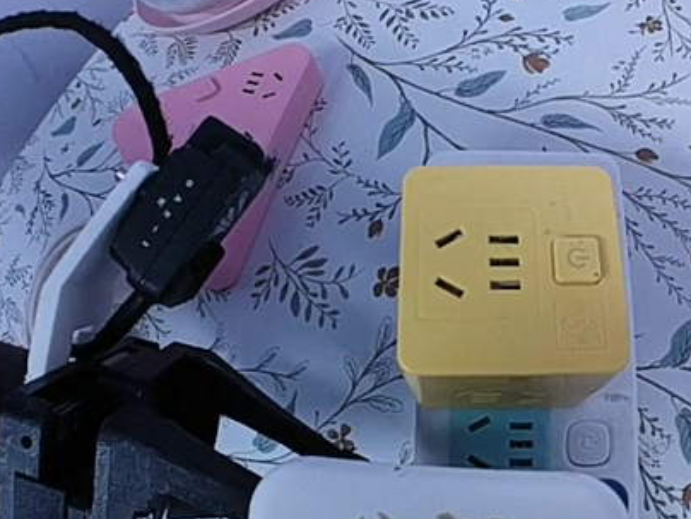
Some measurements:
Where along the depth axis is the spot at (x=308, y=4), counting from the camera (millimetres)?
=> 397
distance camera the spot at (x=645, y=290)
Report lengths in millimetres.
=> 235
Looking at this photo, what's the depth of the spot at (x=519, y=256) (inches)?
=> 5.6
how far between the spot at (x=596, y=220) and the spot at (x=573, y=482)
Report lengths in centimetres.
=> 8.8
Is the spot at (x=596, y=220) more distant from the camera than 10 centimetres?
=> yes
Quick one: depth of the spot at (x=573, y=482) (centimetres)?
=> 7.3
